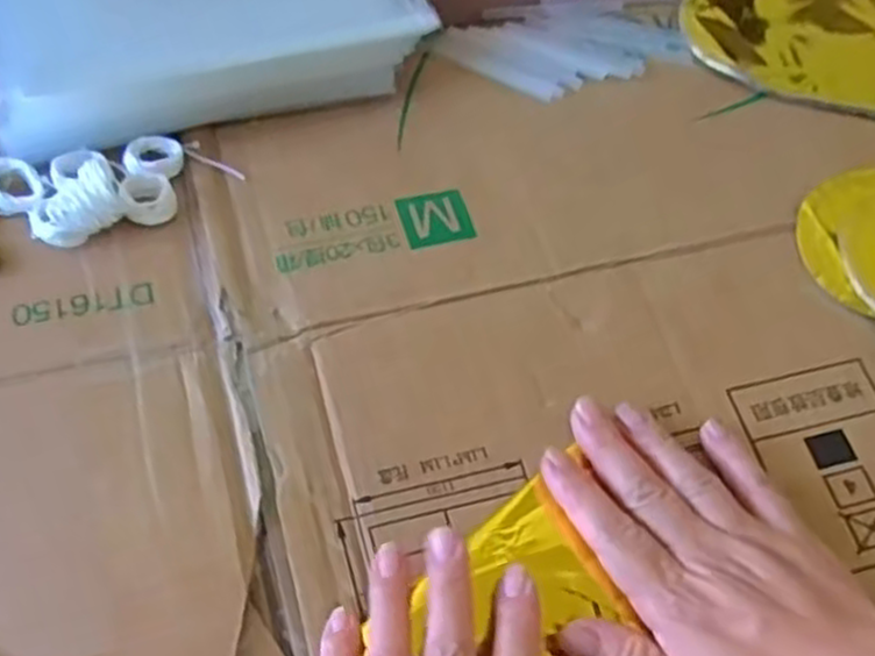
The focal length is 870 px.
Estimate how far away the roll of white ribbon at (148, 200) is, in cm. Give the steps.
Endpoints: (121, 199), (177, 200)
Physical size ≈ 2.7 cm
Apparent size = √((177 − 121)² + (200 − 199)²) = 56 px
Depth = focal length × physical size ÷ apparent size = 870 × 2.7 ÷ 56 = 41.9 cm
